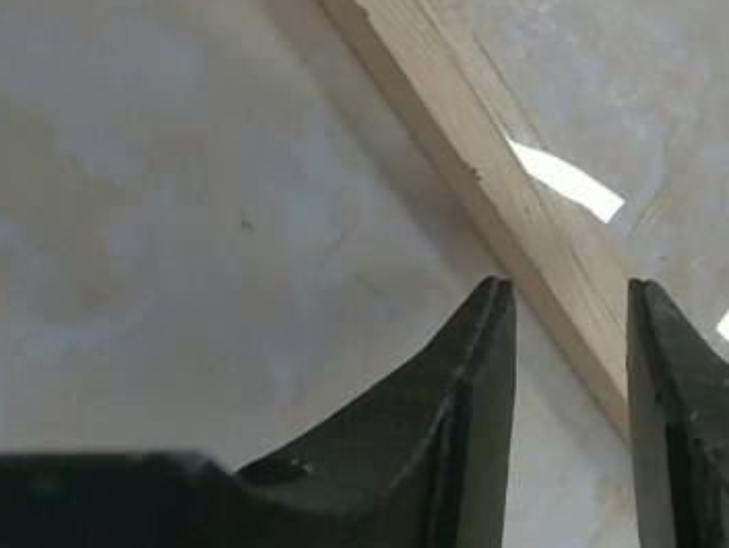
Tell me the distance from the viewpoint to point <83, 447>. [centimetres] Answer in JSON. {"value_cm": 16.8}
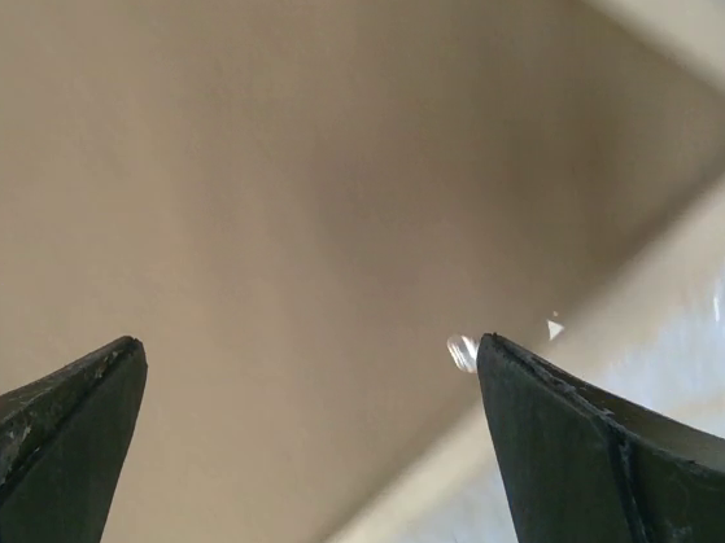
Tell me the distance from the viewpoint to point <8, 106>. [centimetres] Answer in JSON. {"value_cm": 27.4}
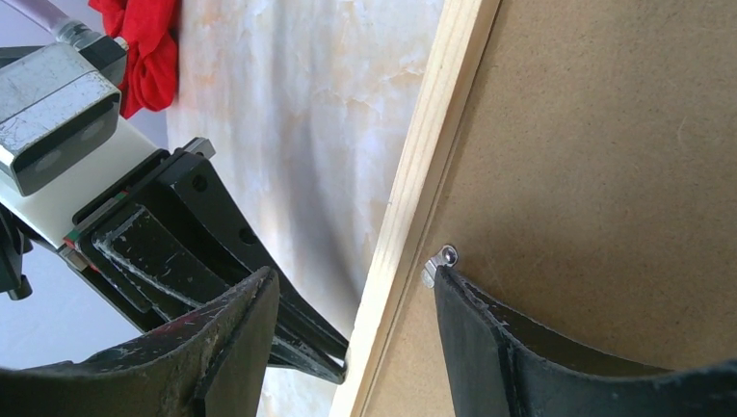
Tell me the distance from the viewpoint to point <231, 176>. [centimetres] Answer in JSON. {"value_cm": 36.3}
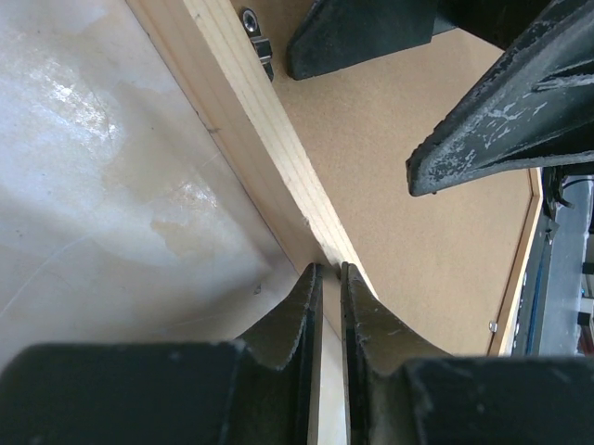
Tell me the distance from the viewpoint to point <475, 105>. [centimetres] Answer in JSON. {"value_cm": 8.4}
